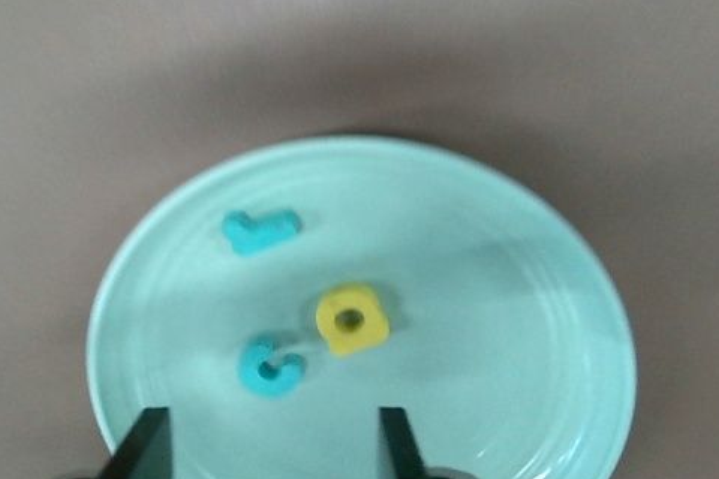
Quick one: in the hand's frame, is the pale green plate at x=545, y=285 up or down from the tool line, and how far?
Go 3.5 cm up.
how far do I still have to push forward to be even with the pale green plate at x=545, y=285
Around 3.9 cm to go.
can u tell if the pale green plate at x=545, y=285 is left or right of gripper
I'd say right.
